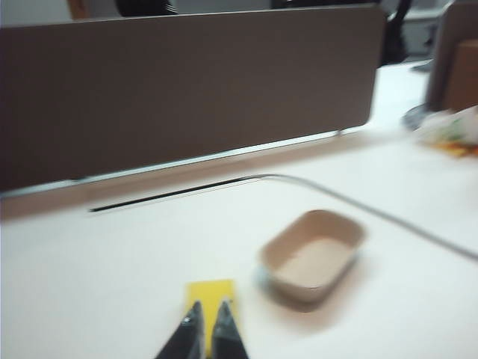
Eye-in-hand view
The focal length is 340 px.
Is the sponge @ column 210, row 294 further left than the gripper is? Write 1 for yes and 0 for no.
1
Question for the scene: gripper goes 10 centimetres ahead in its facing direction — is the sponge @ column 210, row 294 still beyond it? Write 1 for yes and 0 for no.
1
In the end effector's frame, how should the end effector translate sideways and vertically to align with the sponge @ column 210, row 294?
left 4.0 centimetres; down 27.7 centimetres
